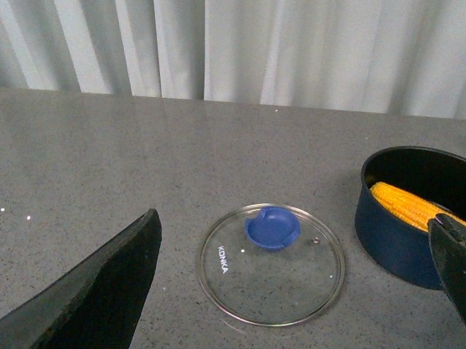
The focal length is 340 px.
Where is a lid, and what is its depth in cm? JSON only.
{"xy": [271, 263], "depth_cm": 38.2}
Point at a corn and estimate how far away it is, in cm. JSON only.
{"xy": [411, 208], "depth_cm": 37.7}
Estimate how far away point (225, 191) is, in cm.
49.4
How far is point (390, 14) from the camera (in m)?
0.623
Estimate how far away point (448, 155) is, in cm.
42.9
